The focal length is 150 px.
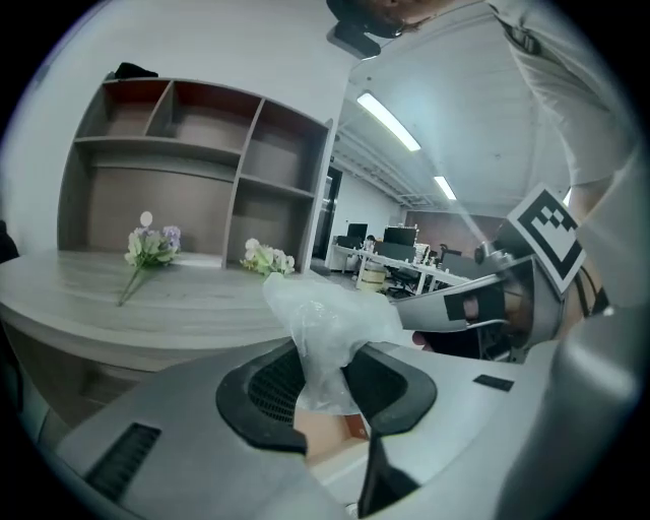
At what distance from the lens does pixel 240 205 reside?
49.3 cm

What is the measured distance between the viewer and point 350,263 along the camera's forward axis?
4161 mm

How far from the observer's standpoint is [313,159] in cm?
53.8

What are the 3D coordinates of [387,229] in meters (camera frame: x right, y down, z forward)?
(1.138, -0.550, 2.599)

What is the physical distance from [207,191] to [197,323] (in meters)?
0.479

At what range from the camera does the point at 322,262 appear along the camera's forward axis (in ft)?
12.980

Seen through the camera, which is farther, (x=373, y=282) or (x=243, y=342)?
(x=373, y=282)

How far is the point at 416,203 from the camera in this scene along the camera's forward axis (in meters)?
4.424

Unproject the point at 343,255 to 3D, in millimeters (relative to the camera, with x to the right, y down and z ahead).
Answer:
(523, -111, 4004)

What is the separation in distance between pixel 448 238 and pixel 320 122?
514.4cm

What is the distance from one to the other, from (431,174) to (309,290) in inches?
150.84

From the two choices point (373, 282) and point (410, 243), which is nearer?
point (410, 243)

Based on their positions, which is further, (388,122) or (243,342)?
(388,122)

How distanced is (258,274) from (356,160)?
381.2 centimetres

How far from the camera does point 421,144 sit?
2.046 meters

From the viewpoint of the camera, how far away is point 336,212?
12.274 feet

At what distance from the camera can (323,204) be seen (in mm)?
3699
